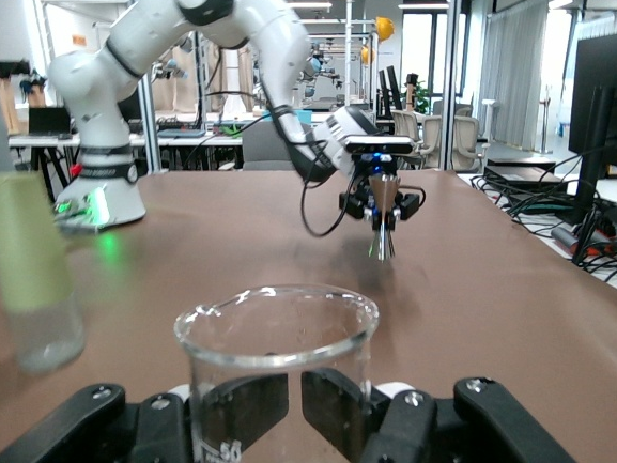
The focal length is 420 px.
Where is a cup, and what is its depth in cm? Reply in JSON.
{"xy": [282, 412], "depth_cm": 9.8}
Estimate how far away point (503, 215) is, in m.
1.072
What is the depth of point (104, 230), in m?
0.972
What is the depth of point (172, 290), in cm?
68.7
